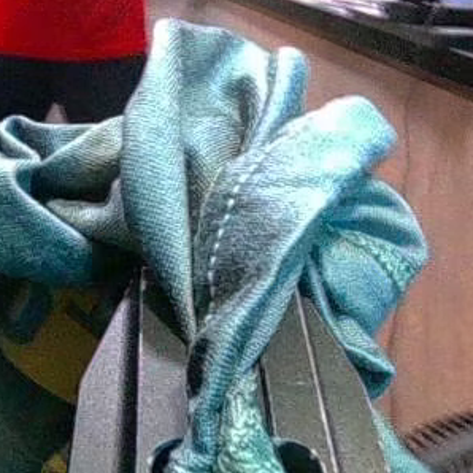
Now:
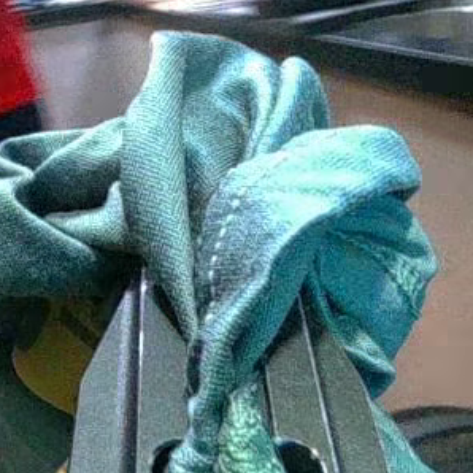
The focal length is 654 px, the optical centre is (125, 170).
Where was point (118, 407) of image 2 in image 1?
on the gripper
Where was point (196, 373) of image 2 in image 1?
on the gripper
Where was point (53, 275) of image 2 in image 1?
on the gripper
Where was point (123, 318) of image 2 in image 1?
on the gripper
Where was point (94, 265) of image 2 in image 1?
on the gripper
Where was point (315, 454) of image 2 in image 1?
on the gripper
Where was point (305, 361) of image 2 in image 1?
on the gripper
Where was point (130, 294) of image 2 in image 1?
on the gripper
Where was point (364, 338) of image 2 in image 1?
on the gripper
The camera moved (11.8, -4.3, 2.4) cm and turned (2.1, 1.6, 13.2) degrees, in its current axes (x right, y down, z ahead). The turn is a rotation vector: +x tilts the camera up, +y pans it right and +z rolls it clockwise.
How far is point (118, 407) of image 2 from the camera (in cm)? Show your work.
In image 1: it moves with the camera, so can't triangulate
Estimated depth ≈ 7.0 cm
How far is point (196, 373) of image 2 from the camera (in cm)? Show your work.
In image 1: it moves with the camera, so can't triangulate
Estimated depth ≈ 7.2 cm
